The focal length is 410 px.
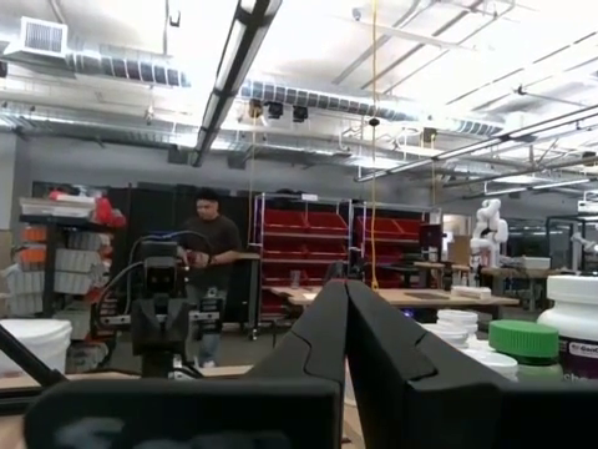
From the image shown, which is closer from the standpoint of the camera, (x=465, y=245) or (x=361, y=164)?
(x=465, y=245)

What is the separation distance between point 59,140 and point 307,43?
3.385 metres

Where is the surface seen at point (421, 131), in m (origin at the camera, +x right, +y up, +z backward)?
(1.526, 1.154, -5.022)

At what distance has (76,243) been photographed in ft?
8.302

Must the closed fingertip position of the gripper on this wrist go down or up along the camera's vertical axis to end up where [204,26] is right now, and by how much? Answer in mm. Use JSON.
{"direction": "up", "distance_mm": 1706}

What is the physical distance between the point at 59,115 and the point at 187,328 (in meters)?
4.931

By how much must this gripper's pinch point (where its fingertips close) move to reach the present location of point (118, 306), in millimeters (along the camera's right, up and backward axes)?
(-279, -102, -491)

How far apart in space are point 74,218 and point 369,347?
2708 mm

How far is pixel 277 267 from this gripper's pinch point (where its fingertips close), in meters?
4.223

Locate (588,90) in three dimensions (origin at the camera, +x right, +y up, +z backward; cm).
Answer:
(311.1, 143.8, -428.2)

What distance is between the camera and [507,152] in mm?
5308

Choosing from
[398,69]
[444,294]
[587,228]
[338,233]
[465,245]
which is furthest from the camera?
[587,228]

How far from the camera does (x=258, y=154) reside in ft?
17.351

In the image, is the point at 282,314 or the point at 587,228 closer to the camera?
the point at 282,314

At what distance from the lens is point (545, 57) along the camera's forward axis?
366.9 centimetres

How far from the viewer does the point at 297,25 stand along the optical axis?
339.8 centimetres

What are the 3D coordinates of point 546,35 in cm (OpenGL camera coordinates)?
(215.1, 164.2, -347.5)

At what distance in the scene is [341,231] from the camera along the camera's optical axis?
480.1cm

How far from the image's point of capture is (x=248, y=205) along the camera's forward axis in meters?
4.495

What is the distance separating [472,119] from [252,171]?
277.0 centimetres

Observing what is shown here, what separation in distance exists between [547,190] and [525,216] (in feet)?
1.563

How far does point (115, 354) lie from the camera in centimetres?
337.5

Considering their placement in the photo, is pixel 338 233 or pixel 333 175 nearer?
pixel 338 233

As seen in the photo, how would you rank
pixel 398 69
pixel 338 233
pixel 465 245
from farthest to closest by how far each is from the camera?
pixel 338 233, pixel 398 69, pixel 465 245

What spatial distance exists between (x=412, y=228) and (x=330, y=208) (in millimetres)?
1067

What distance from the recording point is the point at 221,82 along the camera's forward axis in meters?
3.292

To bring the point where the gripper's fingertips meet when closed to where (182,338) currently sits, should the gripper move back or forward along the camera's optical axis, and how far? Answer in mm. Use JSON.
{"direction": "forward", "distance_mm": 455}
